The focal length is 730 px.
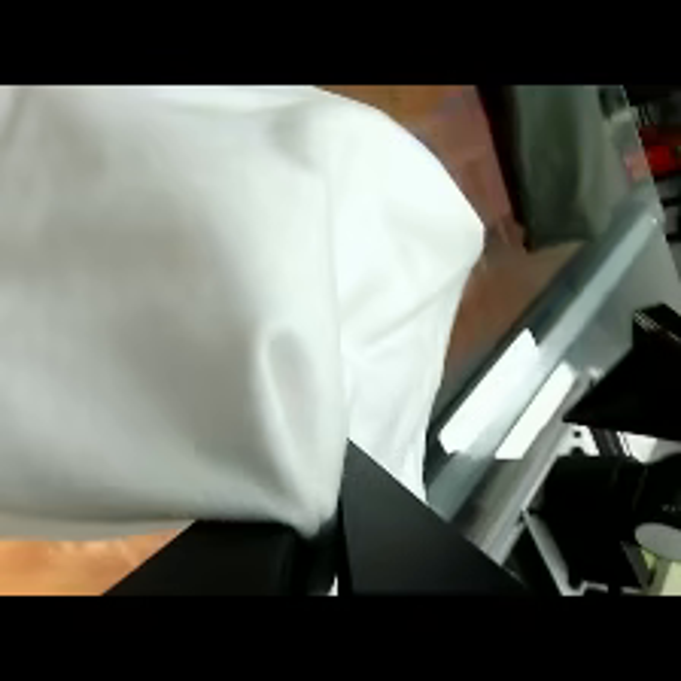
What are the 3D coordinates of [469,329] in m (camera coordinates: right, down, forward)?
(0.152, -0.022, 0.729)

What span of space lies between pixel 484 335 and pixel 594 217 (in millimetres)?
188

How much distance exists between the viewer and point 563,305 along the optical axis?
0.86 meters

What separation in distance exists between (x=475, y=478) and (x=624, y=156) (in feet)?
1.83

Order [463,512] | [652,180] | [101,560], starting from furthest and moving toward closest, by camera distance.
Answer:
[652,180] > [463,512] > [101,560]

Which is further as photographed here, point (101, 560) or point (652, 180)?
point (652, 180)

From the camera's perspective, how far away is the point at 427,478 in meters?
0.67

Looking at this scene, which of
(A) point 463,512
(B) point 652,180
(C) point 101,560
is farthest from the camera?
(B) point 652,180

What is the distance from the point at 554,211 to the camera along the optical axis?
0.78m

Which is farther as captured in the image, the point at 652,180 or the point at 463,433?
the point at 652,180

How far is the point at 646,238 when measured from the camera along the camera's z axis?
41.01 inches

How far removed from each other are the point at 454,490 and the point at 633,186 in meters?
0.58

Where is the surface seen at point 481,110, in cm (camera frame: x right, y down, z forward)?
(17.2, -25.3, 76.3)

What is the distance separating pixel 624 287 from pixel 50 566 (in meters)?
0.83

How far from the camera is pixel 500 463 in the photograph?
748 millimetres

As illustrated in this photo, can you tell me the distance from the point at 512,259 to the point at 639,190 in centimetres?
37.1

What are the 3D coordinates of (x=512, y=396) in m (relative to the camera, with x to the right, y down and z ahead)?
(0.206, 0.047, 0.774)

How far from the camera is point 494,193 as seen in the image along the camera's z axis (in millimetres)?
768

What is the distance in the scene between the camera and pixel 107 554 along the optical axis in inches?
17.23

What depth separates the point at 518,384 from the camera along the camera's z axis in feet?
2.57

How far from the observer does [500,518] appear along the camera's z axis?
72.4 centimetres

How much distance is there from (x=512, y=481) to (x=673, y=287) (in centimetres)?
53.2

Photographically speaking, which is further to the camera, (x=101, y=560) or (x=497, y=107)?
(x=497, y=107)
